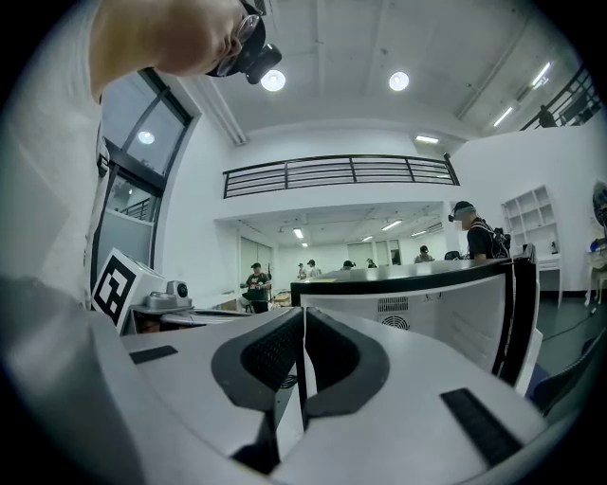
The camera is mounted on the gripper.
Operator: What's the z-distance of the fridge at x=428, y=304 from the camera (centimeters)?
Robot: 31.2 cm
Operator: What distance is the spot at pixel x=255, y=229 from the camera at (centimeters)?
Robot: 451.4 cm
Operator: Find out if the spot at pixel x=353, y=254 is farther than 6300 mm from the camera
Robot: nope
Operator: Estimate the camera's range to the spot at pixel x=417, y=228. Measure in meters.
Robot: 4.294 m
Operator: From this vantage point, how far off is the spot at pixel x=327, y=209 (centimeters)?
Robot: 290.1 cm
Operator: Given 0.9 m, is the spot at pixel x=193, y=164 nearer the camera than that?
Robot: nope
